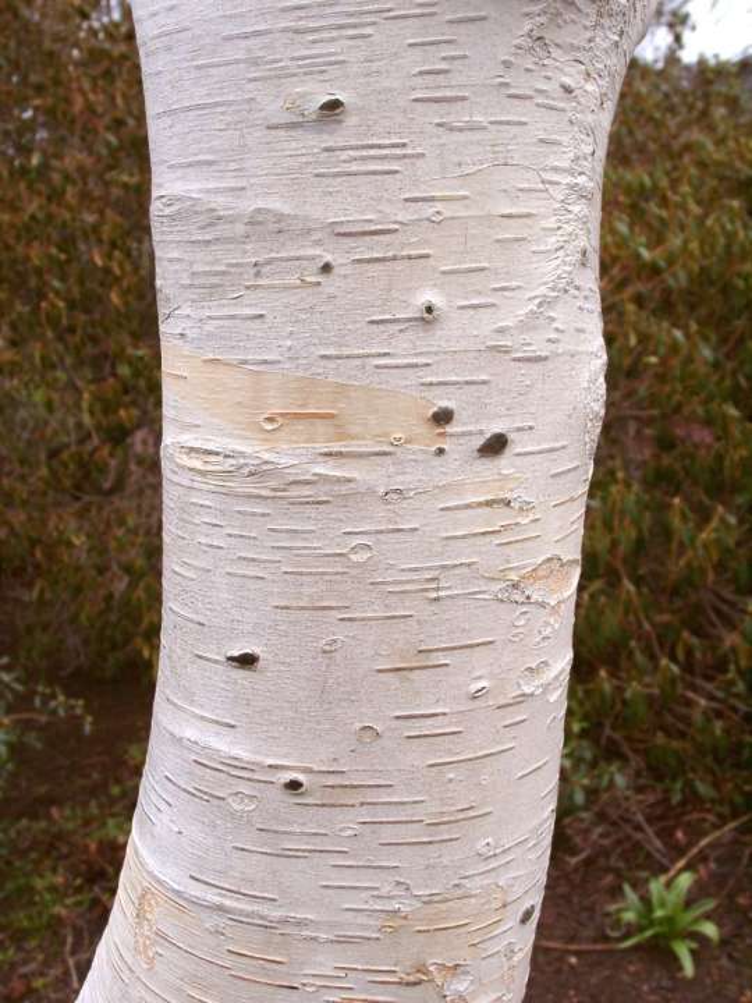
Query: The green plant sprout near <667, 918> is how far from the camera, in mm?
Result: 2820 mm from the camera.
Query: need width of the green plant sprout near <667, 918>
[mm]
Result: roughly 200 mm
